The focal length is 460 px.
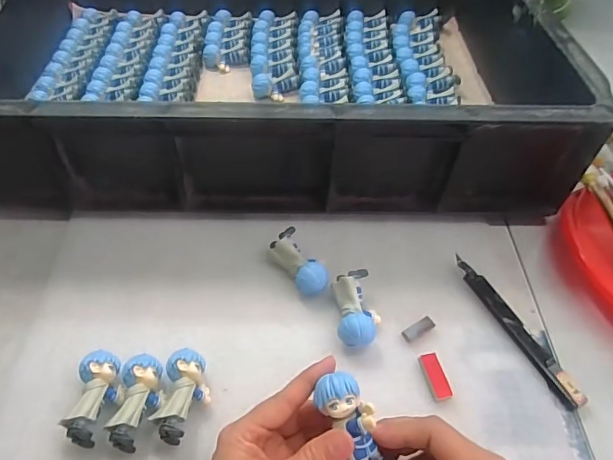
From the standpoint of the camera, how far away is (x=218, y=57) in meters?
0.596

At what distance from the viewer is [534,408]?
0.344 meters

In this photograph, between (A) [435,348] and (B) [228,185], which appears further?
(B) [228,185]

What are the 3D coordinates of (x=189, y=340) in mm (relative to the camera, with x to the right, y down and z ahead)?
(-94, 88, 360)

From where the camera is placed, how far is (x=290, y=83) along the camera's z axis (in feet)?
1.857

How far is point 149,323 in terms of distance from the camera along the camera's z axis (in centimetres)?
37.2

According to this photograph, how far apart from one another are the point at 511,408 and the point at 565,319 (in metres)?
0.102

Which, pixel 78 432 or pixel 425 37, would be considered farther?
pixel 425 37

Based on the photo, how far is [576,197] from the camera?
457 mm

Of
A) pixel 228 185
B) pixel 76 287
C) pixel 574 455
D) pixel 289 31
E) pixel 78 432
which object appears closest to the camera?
pixel 78 432

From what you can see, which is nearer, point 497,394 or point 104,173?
point 497,394

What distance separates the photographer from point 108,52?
58.2cm

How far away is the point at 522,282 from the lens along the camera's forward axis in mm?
418

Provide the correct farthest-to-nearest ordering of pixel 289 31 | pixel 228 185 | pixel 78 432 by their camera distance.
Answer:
pixel 289 31 → pixel 228 185 → pixel 78 432

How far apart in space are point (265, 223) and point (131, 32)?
1.220ft

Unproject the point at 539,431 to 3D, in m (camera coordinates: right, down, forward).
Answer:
(0.163, 0.142, 0.333)

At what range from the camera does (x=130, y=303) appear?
0.384 metres

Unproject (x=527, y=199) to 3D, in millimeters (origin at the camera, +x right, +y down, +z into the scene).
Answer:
(210, -29, 451)

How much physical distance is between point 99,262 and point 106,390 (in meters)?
0.134

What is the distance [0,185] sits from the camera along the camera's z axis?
416 mm

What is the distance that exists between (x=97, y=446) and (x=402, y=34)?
591mm

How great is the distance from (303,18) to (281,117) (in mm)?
364

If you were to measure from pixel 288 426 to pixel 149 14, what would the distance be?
59.2 cm
